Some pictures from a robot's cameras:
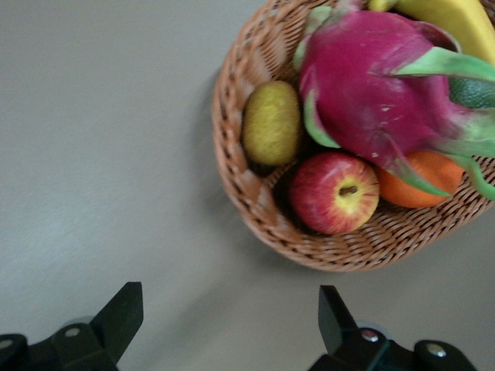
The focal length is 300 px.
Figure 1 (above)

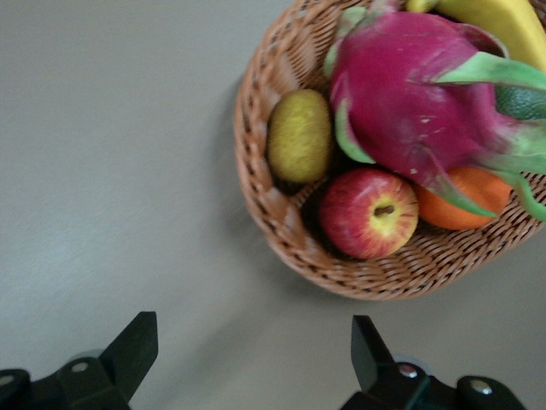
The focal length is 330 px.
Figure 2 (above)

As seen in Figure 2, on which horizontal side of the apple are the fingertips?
left
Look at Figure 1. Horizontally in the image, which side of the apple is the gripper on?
left
